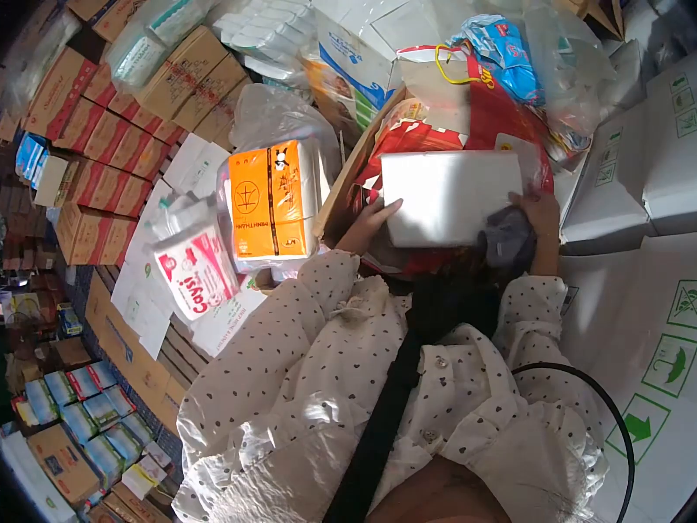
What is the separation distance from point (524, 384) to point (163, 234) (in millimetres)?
1841

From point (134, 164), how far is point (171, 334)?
47.80 inches

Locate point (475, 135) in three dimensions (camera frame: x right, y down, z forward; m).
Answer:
(0.281, -0.283, 0.504)

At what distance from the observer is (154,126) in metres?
1.337

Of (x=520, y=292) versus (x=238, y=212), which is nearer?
(x=520, y=292)

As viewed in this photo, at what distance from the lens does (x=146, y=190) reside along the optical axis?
60.90 inches

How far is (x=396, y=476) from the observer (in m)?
0.141

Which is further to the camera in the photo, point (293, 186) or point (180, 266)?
point (180, 266)

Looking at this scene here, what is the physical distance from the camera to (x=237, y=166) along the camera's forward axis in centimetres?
64.6

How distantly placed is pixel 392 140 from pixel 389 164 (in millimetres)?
169

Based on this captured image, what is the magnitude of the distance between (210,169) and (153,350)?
1.333 meters

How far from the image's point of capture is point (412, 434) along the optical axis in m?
0.173

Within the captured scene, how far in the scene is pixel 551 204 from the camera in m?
0.376

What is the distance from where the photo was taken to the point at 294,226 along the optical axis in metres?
0.641

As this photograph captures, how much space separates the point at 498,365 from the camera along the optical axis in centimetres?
21.5

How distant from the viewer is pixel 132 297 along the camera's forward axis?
5.169 ft

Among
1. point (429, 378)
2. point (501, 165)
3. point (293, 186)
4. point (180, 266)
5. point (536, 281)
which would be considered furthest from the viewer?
point (180, 266)

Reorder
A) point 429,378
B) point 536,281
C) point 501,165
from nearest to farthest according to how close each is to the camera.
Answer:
point 429,378 < point 536,281 < point 501,165

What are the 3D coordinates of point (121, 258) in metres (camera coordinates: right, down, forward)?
(-1.829, -0.018, 1.574)

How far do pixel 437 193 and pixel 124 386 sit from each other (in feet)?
9.363

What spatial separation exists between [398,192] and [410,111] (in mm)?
294

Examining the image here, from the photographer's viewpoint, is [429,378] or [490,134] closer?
[429,378]

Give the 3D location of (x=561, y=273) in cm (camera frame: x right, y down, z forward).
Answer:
(37.6, 2.2, 36.2)
